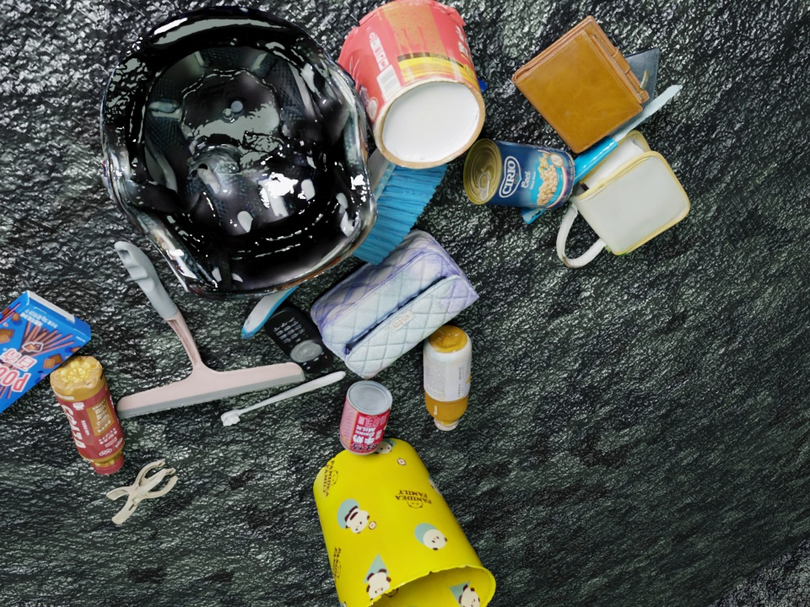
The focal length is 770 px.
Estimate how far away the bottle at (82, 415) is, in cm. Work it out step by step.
Edge pixels: (70, 359), (116, 472)
Physical size across the line of sight ≈ 14.8 cm
Apparent size = √((116 − 70)² + (472 − 359)²) = 122 px
Distance from the camera = focal length × physical size ÷ apparent size = 770 × 14.8 ÷ 122 = 93.4 cm
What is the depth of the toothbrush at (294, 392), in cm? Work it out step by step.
Edge pixels: (221, 422), (345, 372)
Physical size across the line of sight ≈ 18.4 cm
Apparent size = √((345 − 221)² + (422 − 372)²) = 134 px
Distance from the camera = focal length × physical size ÷ apparent size = 770 × 18.4 ÷ 134 = 105.7 cm
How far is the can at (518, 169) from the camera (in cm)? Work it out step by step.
Edge pixels: (463, 167), (574, 183)
Physical size across the line of sight ≈ 13.2 cm
Apparent size = √((574 − 463)² + (183 − 167)²) = 112 px
Distance from the camera = focal length × physical size ÷ apparent size = 770 × 13.2 ÷ 112 = 90.8 cm
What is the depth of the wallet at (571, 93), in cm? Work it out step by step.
Edge pixels: (549, 45), (615, 129)
Physical size across the line of sight ≈ 11.9 cm
Apparent size = √((615 − 549)² + (129 − 45)²) = 107 px
Distance from the camera = focal length × physical size ÷ apparent size = 770 × 11.9 ÷ 107 = 85.6 cm
